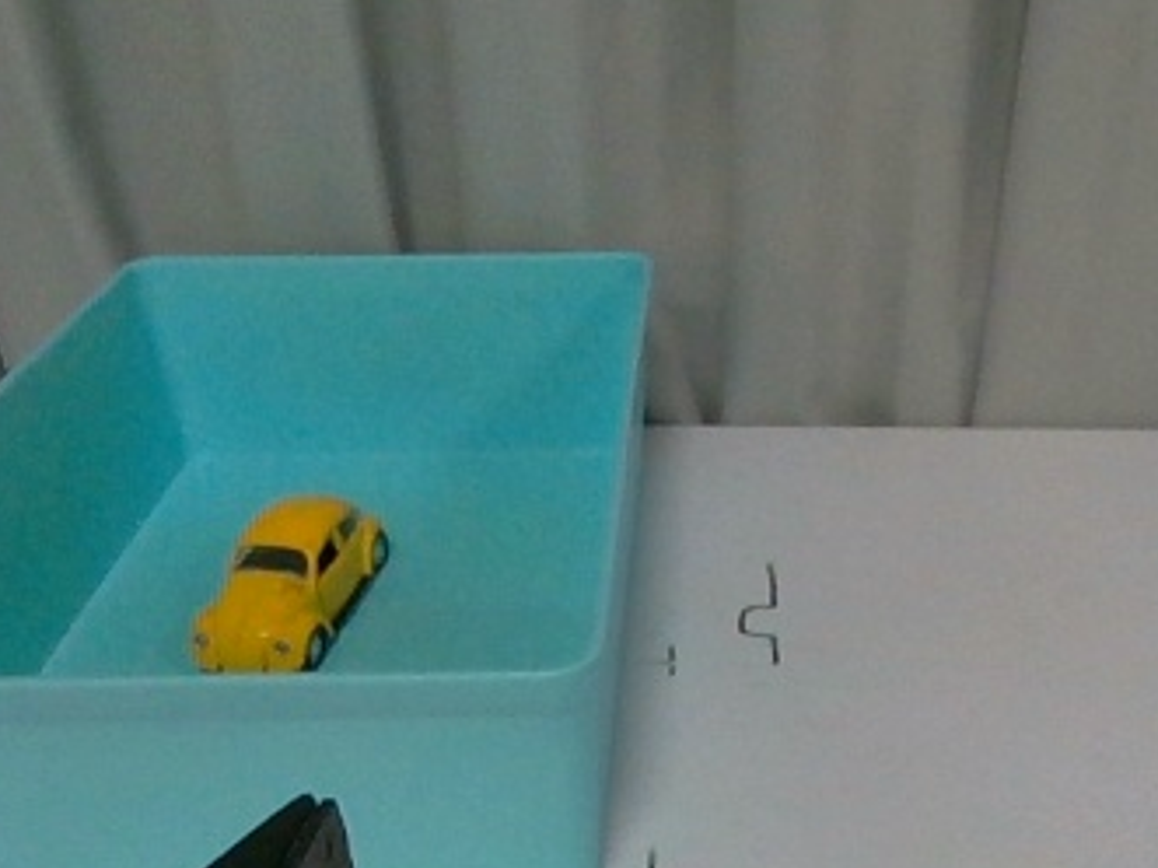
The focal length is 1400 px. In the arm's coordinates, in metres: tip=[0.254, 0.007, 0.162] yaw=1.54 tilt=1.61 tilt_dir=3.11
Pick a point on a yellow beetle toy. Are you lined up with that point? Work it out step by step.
Yellow beetle toy: pixel (295, 579)
Spot straight below the gripper: below the image
Gap right in the image: about -0.172 m
Gap up in the image: about 0.354 m
Image right, in the arm's axes = (cos(yaw), sin(yaw)) = (cos(1.54), sin(1.54)) = (0.031, 1.000)
Image up, in the arm's axes = (-sin(yaw), cos(yaw)) = (-1.000, 0.031)
Move = gap right * image right + gap up * image up = -0.172 * (0.031, 1.000) + 0.354 * (-1.000, 0.031) = (-0.359, -0.161) m
Target = tip + move = (0.254, 0.007) + (-0.359, -0.161) = (-0.105, -0.154) m
Distance to move = sqrt((-0.359)^2 + (-0.161)^2) = 0.393 m
Lined up (within 0.02 m)? 0.393 >= 0.02, so no
